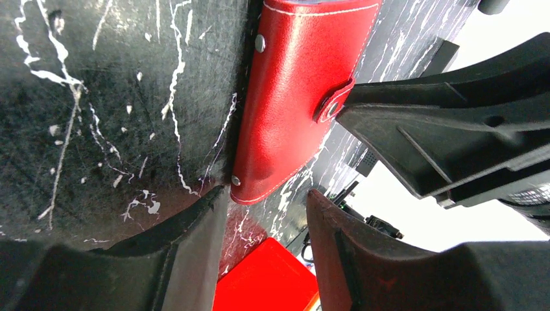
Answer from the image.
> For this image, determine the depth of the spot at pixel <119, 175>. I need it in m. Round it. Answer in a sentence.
The z-distance from the camera to the spot at pixel <119, 175> is 0.09 m.
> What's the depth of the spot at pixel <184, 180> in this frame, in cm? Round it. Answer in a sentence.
The spot at pixel <184, 180> lies at roughly 13 cm from the camera.
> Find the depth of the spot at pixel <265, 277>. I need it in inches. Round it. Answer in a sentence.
Along the camera's viewing axis, the spot at pixel <265, 277> is 11 in out.
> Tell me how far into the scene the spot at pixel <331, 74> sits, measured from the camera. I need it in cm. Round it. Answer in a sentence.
From where the picture was taken, the spot at pixel <331, 74> is about 13 cm away.
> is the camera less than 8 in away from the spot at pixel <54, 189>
Yes.
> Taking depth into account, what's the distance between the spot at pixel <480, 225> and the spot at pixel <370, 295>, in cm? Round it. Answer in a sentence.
In the real scene, the spot at pixel <480, 225> and the spot at pixel <370, 295> are separated by 84 cm, point to point.
